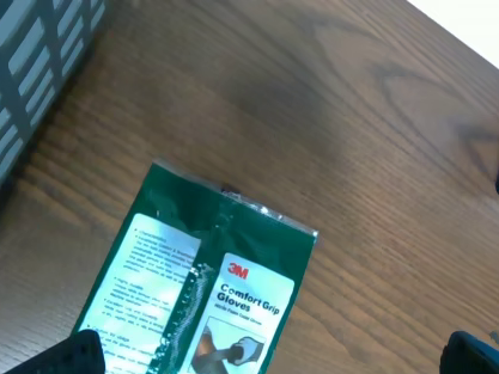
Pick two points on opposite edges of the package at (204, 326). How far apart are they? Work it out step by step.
Real span ≈ 13.5 cm
Opposite edges: (94, 282), (272, 354)
Span in pixels = √((272 − 94)² + (354 − 282)²) = 192 px
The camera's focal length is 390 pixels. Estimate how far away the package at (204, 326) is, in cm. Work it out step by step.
Depth = focal length × real span ÷ span in pixels = 390 × 13.5 ÷ 192 = 27.4 cm
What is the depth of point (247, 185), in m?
0.310
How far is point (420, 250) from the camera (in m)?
0.353
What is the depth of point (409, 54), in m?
0.392
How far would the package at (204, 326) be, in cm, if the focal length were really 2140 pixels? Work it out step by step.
Depth = focal length × real span ÷ span in pixels = 2140 × 13.5 ÷ 192 = 150.5 cm
